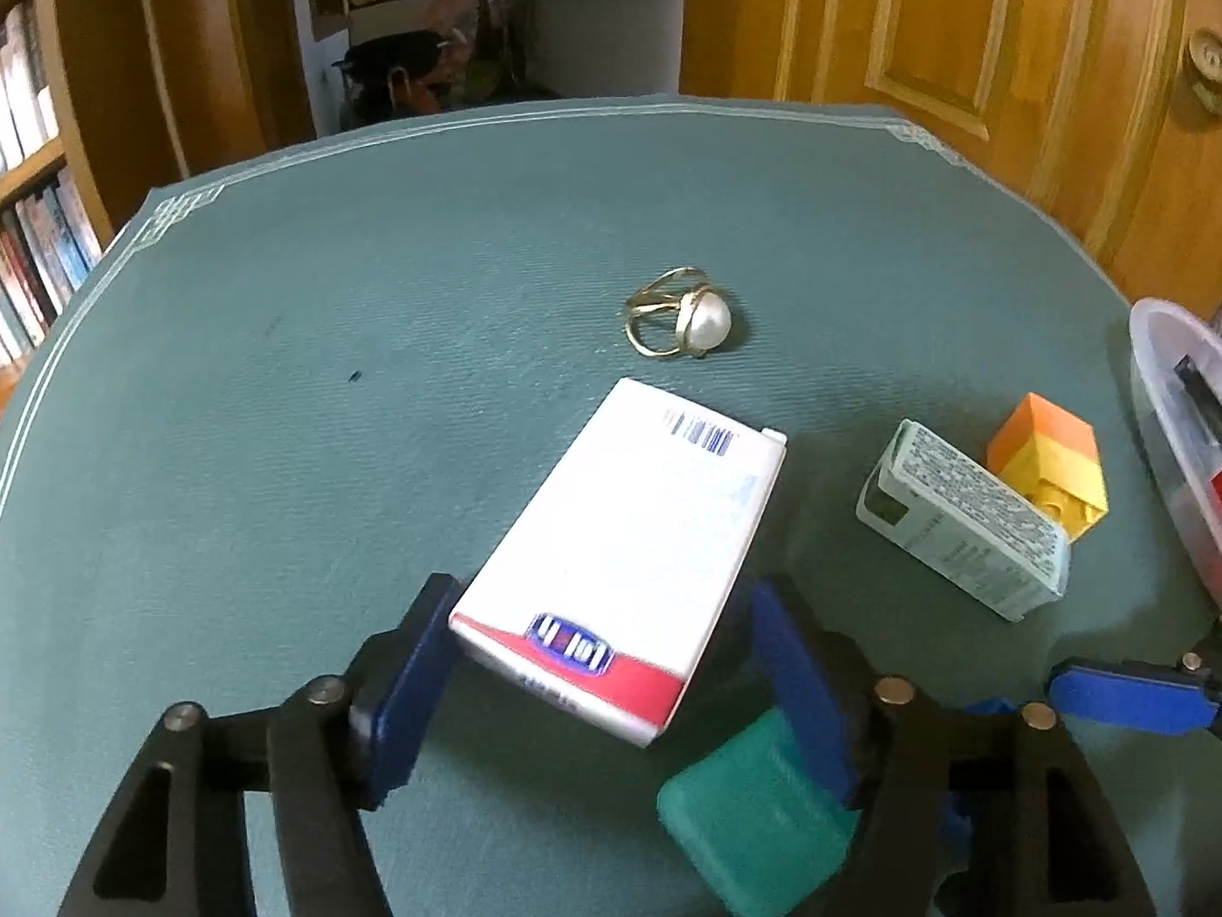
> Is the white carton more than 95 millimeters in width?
No.
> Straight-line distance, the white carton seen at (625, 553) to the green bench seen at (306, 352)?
146 millimeters.
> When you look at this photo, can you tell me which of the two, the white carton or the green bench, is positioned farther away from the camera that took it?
The green bench.
